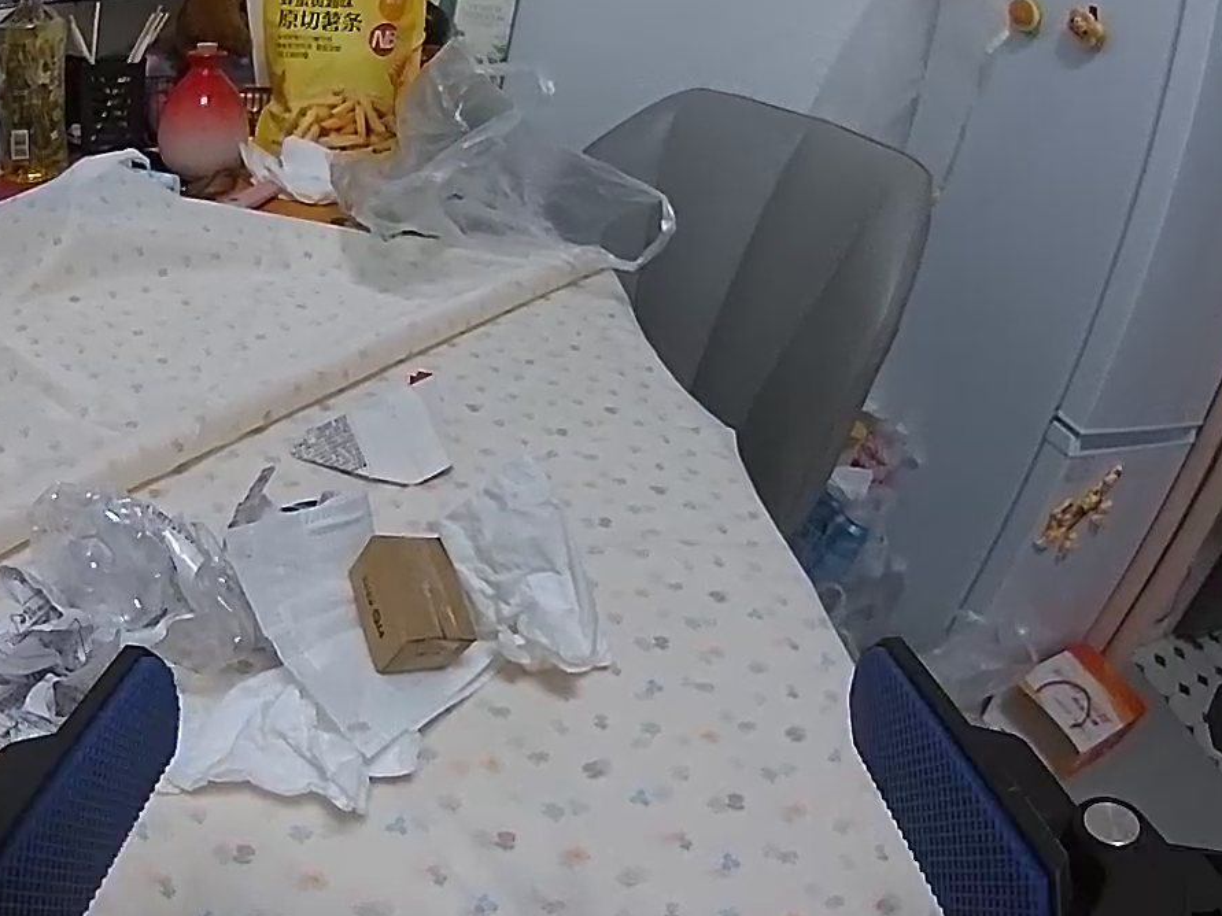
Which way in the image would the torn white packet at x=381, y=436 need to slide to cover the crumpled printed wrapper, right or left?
Left.
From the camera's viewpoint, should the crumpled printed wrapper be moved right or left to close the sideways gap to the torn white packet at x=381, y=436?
Right.
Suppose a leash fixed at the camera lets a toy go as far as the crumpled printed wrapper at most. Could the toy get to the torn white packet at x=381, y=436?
No.
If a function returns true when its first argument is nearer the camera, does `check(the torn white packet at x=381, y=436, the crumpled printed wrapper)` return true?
No.
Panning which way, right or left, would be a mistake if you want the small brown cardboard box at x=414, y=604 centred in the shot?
Right.
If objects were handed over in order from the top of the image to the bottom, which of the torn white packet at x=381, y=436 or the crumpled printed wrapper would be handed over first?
The torn white packet.
